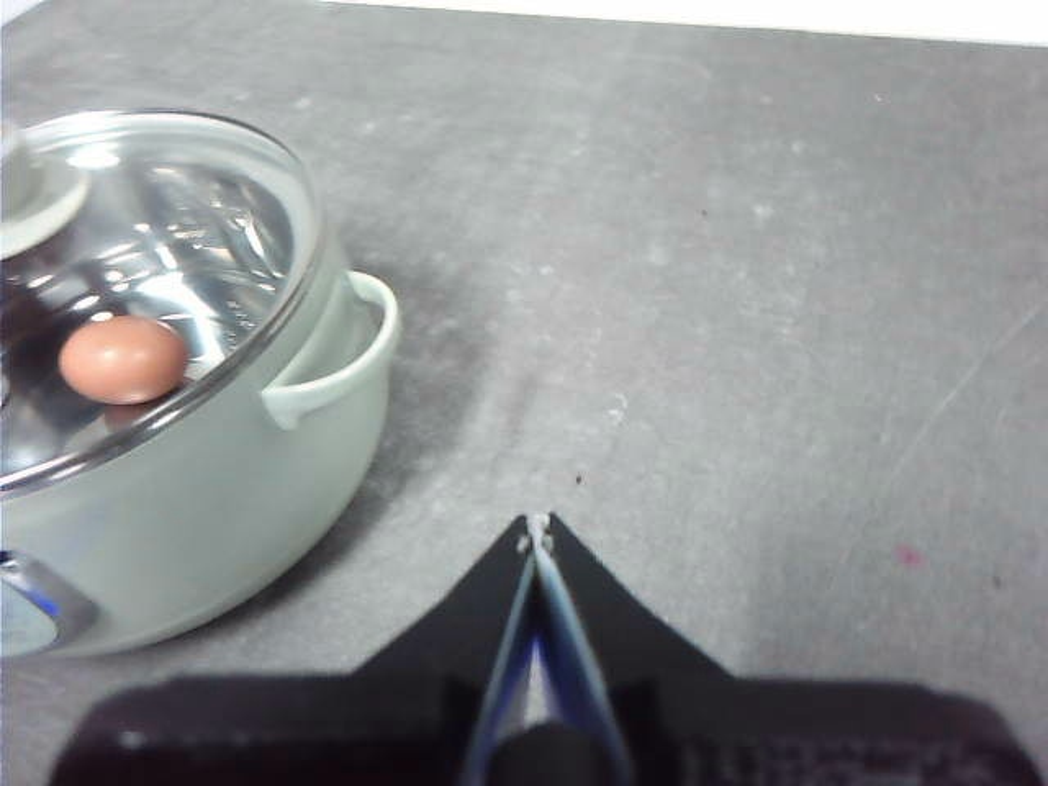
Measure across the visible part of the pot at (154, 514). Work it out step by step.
True size ≈ 24.3 cm
Opposite edges: (199, 115), (199, 624)
Size in the image = 624 - 115 = 509 px
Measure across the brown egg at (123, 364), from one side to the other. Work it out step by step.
True size ≈ 4.1 cm
Opposite edges: (123, 316), (123, 403)
Size in the image = 403 - 316 = 87 px
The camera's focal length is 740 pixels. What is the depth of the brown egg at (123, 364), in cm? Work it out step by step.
Depth = focal length * true size / size in the image = 740 * 4.1 / 87 = 34.9 cm
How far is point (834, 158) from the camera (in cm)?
54.2
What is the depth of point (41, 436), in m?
0.356
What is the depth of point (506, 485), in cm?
38.5
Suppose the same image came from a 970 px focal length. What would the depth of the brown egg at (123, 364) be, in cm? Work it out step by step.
Depth = focal length * true size / size in the image = 970 * 4.1 / 87 = 45.7 cm
